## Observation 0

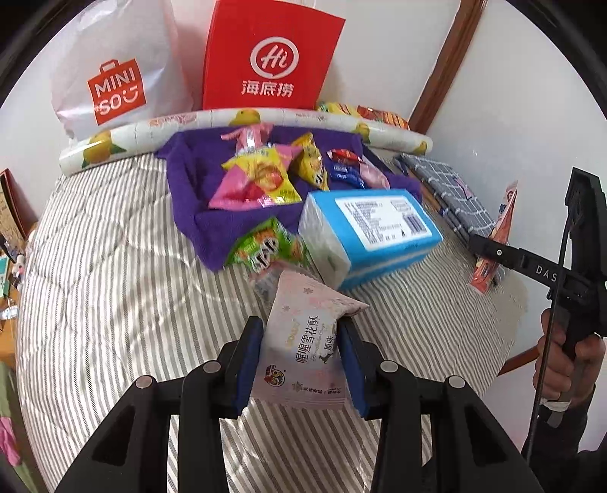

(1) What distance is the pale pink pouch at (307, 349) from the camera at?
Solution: about 10.3 cm
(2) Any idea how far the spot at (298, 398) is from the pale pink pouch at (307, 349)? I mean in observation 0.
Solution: about 2.7 cm
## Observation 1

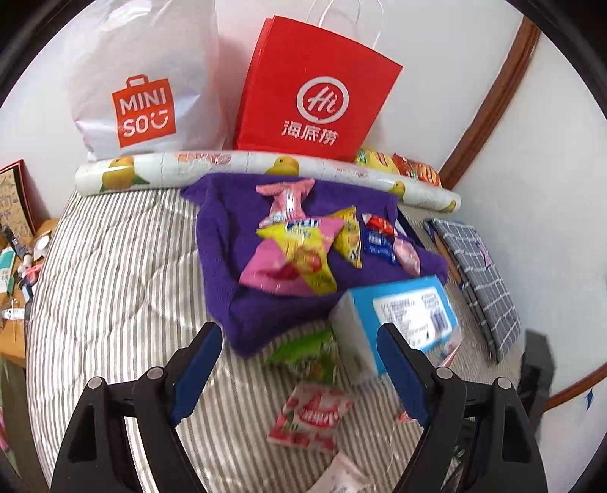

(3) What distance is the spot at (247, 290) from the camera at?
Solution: about 23.6 cm
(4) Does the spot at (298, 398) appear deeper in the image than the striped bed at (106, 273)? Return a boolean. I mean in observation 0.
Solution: false
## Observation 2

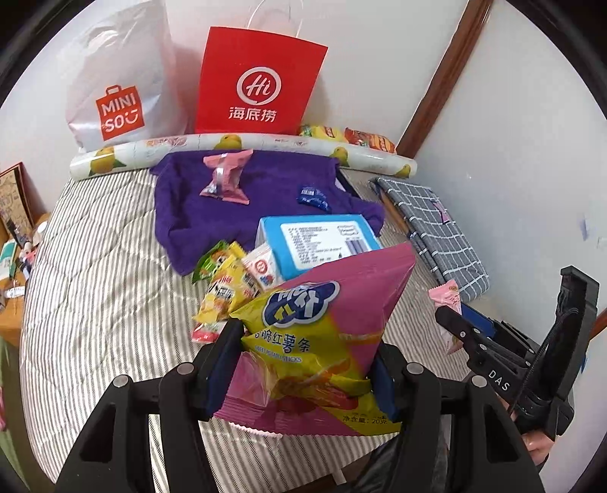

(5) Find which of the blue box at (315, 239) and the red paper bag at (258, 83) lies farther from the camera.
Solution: the red paper bag
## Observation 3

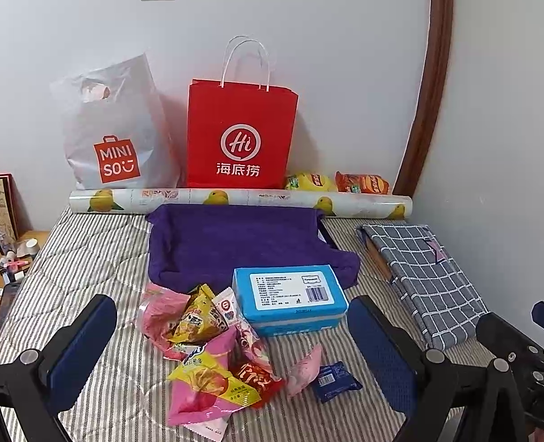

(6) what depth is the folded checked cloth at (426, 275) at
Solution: about 52.4 cm
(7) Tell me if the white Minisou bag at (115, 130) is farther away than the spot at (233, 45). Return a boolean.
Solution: false
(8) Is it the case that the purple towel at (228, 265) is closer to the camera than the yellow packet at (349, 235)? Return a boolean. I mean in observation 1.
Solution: true
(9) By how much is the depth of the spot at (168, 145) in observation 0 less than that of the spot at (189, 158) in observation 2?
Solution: 7.4 cm
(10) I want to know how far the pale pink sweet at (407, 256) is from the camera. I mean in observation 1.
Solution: about 32.1 cm
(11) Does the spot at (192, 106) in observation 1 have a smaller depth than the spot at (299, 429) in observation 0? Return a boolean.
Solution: false
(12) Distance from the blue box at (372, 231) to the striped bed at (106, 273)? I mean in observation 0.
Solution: about 26.9 cm
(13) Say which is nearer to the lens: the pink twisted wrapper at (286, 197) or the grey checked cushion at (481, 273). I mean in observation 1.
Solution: the pink twisted wrapper
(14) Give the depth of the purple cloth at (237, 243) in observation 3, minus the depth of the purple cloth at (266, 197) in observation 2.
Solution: 15.1 cm
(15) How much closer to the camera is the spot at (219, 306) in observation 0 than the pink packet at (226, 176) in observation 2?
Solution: 11.8 cm
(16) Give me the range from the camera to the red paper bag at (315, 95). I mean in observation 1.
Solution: about 28.6 cm
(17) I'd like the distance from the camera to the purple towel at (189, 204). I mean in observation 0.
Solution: about 19.7 cm
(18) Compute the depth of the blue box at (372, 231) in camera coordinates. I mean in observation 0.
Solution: about 21.1 cm
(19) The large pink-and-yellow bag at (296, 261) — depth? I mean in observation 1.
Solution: about 24.5 cm
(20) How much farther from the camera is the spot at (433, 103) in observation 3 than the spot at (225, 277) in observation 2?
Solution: 50.6 cm
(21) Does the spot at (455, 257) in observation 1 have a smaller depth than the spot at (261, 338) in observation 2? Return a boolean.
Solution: false
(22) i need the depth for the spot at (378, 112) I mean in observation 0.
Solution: about 52.7 cm
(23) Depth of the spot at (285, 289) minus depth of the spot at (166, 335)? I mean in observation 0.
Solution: about -3.8 cm
